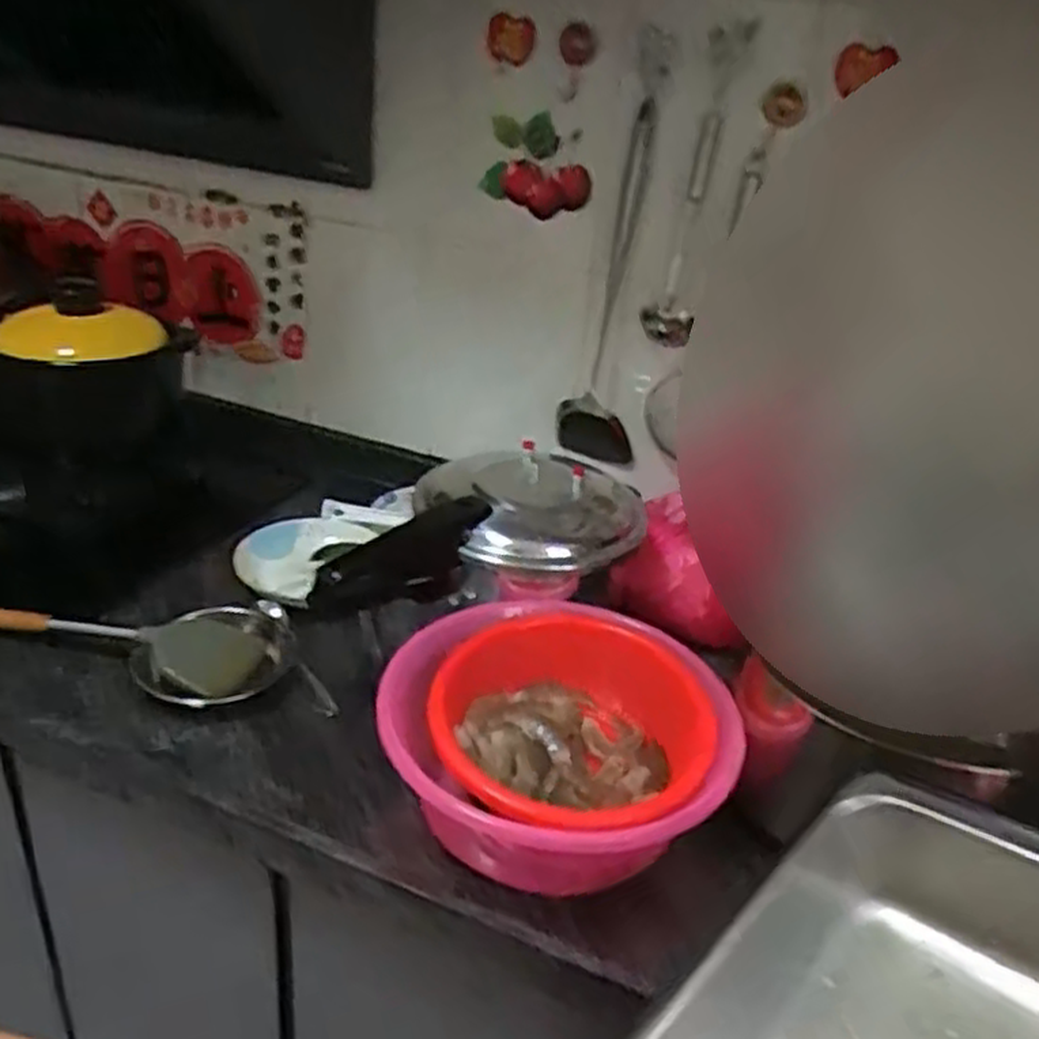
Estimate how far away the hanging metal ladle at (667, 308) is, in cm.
98.4
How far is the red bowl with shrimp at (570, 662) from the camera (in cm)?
75.2
